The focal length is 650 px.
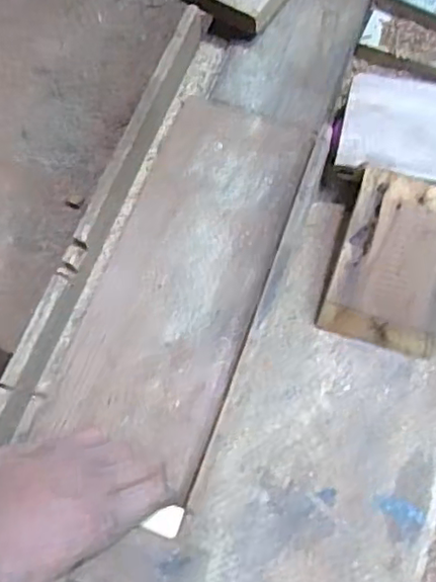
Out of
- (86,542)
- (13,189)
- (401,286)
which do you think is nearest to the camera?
(86,542)

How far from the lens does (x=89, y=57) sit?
1437mm

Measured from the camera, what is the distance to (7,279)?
1263 millimetres

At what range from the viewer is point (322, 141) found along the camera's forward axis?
538 millimetres

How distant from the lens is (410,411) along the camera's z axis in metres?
0.556

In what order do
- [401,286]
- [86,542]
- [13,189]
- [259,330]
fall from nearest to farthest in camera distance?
[86,542]
[259,330]
[401,286]
[13,189]

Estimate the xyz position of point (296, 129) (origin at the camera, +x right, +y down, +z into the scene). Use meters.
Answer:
(0.073, -0.149, 0.580)

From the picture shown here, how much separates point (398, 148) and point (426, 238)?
93 millimetres

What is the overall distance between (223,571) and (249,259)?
24.1cm

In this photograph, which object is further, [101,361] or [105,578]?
[101,361]

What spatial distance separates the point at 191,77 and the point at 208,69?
0.019 metres

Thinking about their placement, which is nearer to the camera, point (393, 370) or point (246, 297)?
point (246, 297)

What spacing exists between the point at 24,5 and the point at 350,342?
128.0 cm

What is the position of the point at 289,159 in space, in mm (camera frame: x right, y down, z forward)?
(64, -117, 564)

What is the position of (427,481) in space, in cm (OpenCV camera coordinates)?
(17.3, 15.5, 53.9)

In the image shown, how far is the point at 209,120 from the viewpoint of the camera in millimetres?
585

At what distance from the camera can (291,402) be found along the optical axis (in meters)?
0.562

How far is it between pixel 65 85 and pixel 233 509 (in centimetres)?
111.8

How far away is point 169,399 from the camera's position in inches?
19.65

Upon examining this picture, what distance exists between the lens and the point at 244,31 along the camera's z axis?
596mm

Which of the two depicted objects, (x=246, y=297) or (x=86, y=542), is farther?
(x=246, y=297)

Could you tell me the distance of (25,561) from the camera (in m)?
0.389

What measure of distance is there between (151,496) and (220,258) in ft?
0.630
